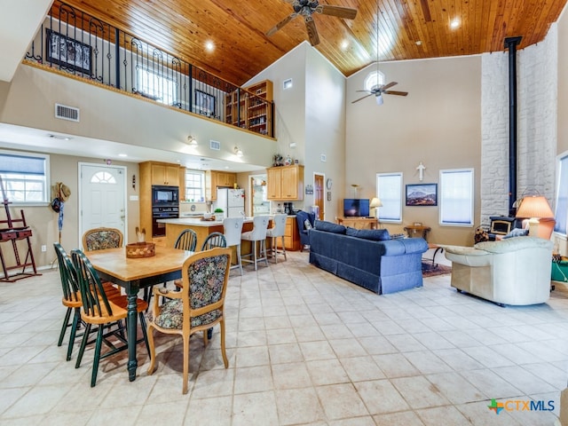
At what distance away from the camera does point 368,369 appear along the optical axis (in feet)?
6.73

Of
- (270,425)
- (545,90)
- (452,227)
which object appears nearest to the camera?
(270,425)

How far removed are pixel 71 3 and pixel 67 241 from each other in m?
4.70

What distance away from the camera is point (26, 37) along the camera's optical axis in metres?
2.43

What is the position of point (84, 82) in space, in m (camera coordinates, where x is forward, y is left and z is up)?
(3.83, 2.92, 1.92)

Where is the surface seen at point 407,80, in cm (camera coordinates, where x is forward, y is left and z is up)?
(782, -371, 397)

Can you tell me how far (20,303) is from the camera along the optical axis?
3350 mm

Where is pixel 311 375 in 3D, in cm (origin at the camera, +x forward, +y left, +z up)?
(198, -21, -124)

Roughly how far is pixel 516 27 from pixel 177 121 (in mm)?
7484

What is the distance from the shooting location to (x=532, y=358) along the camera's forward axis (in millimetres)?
2191

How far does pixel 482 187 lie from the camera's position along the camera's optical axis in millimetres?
6910

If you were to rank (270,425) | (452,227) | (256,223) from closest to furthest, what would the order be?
(270,425), (256,223), (452,227)

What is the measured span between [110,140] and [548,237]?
7755 mm

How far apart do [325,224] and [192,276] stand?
3493mm

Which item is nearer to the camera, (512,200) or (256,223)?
(256,223)

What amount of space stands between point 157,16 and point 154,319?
630cm

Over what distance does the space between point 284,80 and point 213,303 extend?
7255mm

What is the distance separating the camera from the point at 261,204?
27.2ft

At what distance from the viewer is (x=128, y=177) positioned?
626cm

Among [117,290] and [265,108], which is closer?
[117,290]

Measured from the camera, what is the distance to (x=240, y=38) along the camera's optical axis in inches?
254

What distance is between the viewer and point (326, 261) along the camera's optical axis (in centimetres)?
489

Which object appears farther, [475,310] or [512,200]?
[512,200]
